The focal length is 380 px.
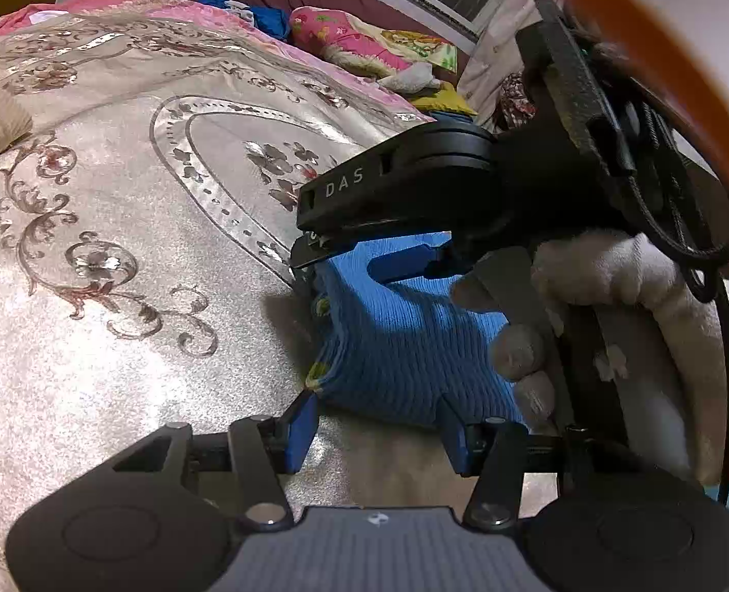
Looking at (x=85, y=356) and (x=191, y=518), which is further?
(x=85, y=356)

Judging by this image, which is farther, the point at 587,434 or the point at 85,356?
the point at 85,356

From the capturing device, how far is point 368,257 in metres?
0.235

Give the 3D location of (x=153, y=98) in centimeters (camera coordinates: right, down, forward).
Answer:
(-19.4, -18.3, 27.7)

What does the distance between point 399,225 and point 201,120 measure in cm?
25.0

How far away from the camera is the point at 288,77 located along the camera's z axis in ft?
1.784

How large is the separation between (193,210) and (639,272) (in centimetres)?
21.9

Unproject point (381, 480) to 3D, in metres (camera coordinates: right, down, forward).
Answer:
(0.007, 0.081, 0.154)

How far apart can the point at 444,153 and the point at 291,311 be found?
0.391 ft

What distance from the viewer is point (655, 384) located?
0.286 feet

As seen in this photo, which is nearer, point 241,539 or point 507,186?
point 241,539

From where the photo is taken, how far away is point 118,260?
5.97 inches

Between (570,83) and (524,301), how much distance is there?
8.1 cm

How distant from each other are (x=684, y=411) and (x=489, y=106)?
85.50 inches

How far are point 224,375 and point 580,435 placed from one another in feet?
0.428

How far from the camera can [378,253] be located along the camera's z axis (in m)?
0.247

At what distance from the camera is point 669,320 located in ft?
0.274

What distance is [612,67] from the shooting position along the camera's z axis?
0.243 ft

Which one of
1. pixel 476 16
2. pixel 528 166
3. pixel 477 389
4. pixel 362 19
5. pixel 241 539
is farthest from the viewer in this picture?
pixel 476 16

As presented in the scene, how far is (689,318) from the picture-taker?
0.253 feet

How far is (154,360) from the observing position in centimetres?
13.1

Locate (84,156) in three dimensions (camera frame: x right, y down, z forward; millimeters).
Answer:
(-180, -91, 184)

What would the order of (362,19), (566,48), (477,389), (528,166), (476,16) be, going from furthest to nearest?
(476,16) > (362,19) > (477,389) > (528,166) > (566,48)
